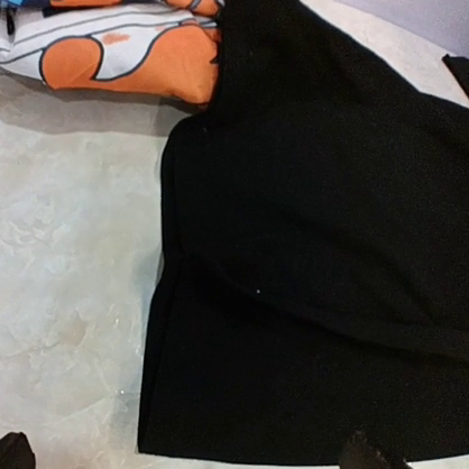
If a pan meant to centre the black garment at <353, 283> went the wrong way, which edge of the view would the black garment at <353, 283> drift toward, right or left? Right.
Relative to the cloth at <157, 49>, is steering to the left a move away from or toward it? Toward.
